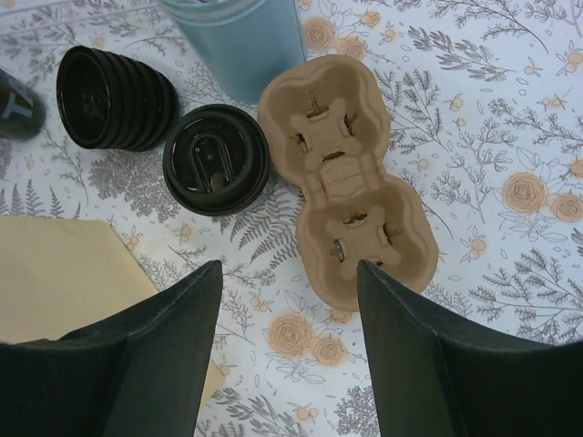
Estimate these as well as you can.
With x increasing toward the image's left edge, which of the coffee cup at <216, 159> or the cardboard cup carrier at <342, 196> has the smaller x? The cardboard cup carrier.
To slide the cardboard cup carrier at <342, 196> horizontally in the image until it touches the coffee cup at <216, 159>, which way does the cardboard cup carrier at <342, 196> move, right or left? Left.
